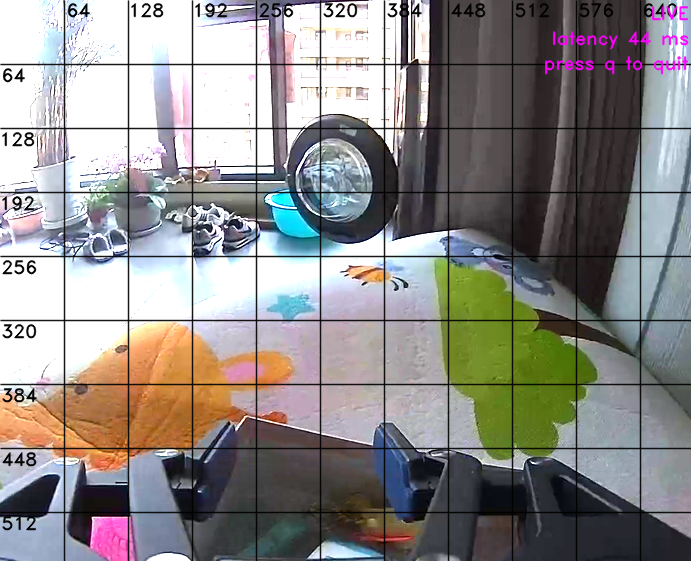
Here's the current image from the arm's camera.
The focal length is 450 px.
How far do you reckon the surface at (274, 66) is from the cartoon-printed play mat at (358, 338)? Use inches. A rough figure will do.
86 inches.
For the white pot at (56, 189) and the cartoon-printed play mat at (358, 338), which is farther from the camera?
The white pot.
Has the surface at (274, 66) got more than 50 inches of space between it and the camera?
Yes.
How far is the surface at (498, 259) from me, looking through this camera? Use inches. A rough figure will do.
22 inches.
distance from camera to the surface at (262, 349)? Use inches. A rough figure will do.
16 inches.
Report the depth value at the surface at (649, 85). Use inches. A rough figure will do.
16 inches.
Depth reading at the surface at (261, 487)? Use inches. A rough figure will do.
10 inches.
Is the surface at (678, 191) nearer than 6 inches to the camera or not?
No.
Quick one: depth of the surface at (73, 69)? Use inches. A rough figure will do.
83 inches.
